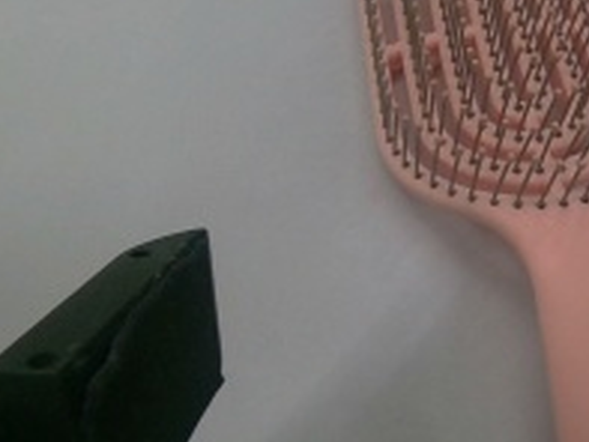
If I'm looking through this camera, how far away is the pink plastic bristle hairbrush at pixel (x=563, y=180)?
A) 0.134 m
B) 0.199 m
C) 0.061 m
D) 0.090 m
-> A
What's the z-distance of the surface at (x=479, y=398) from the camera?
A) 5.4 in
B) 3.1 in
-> A
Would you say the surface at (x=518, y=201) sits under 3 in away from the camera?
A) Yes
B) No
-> B
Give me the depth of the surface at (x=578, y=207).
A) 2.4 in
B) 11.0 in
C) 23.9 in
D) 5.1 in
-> D
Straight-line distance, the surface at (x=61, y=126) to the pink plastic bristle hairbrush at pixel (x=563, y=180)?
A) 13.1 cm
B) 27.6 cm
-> A
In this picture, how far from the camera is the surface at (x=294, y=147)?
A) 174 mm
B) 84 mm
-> A
